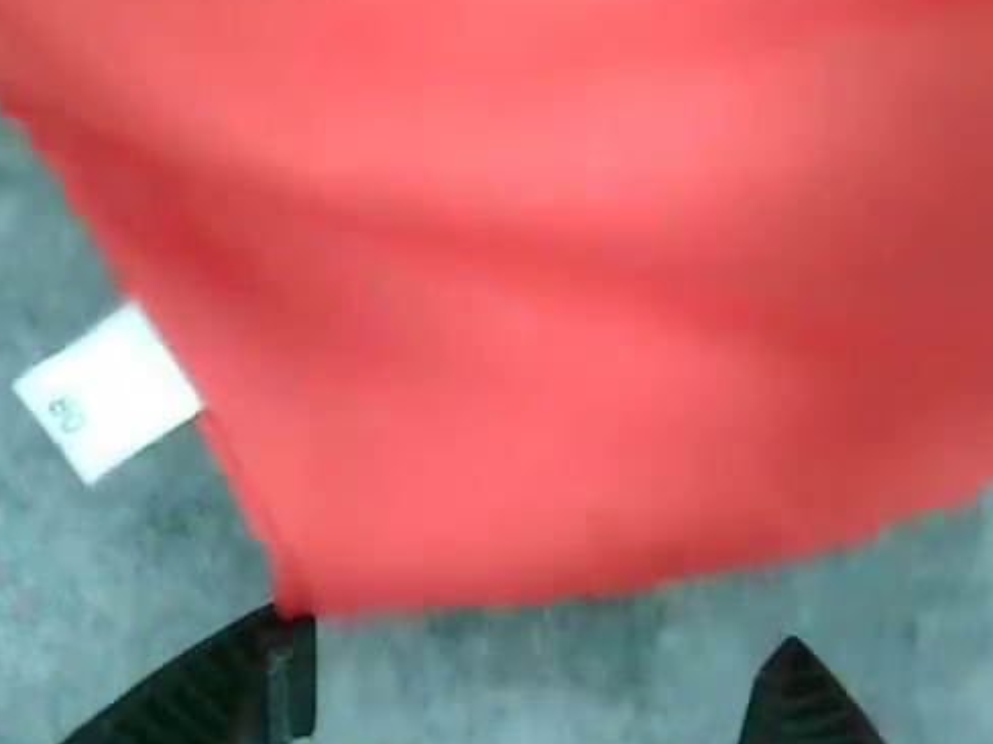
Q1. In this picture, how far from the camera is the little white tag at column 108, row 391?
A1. Around 13 cm

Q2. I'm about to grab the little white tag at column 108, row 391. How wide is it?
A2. Around 2 cm

